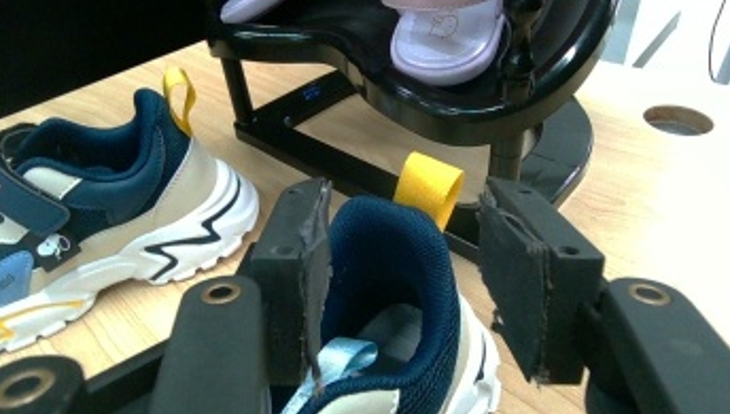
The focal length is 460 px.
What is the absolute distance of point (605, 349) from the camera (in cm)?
6.9

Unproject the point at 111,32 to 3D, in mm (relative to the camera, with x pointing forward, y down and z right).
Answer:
(615, -238, -346)

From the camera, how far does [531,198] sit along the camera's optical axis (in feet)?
0.31

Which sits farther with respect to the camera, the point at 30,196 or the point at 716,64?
the point at 716,64

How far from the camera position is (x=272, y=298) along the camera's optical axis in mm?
78

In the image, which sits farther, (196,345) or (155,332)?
(155,332)

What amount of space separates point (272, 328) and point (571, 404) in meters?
0.18

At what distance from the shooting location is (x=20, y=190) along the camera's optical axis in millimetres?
226

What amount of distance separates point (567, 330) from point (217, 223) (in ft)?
0.78

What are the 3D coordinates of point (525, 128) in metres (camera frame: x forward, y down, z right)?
(0.211, -0.036, 0.074)

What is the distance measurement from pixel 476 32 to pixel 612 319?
182mm

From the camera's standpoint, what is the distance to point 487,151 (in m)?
0.36

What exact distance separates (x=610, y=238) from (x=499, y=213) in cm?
22.5

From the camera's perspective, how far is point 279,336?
0.262 ft

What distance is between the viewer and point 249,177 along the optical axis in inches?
14.25

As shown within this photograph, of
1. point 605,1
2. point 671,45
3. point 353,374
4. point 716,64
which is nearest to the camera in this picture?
point 353,374

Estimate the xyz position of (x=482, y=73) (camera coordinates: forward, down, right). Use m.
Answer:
(0.217, -0.064, 0.056)

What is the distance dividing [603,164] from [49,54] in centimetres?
64.1

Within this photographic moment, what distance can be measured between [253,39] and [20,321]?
0.693ft

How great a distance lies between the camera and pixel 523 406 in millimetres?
209

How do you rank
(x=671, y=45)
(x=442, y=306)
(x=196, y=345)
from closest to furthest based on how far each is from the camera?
(x=196, y=345) → (x=442, y=306) → (x=671, y=45)

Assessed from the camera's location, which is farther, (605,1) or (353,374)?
(605,1)

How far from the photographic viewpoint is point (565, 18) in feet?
0.73
